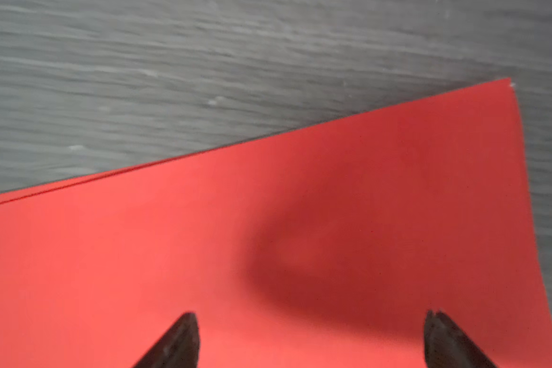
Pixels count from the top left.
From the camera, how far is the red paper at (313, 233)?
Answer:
Around 4.5 in.
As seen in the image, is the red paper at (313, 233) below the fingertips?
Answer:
No.
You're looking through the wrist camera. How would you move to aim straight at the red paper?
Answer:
Approximately 0.1 in to the left and 0.4 in up.
